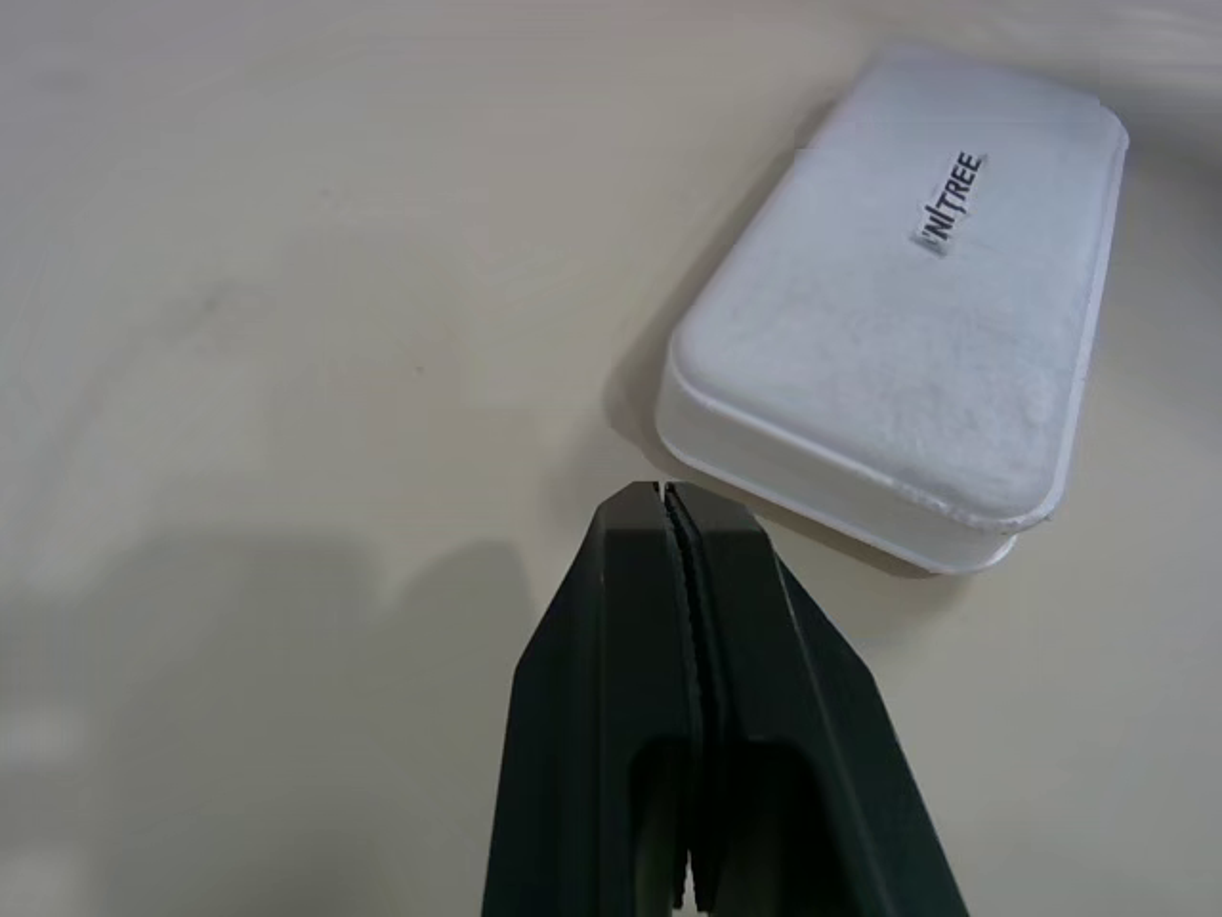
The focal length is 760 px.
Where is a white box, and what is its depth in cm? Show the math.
Location: (875, 367)
Opposite edges: (754, 221), (1086, 367)
Span in pixels = √((1086 - 754)² + (367 - 221)²) = 363 px
Real span ≈ 7.6 cm
Depth = focal length × real span / span in pixels = 760 × 7.6 / 363 = 15.9 cm
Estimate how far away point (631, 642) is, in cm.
6.3
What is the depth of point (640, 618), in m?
0.07
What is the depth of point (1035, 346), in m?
0.15
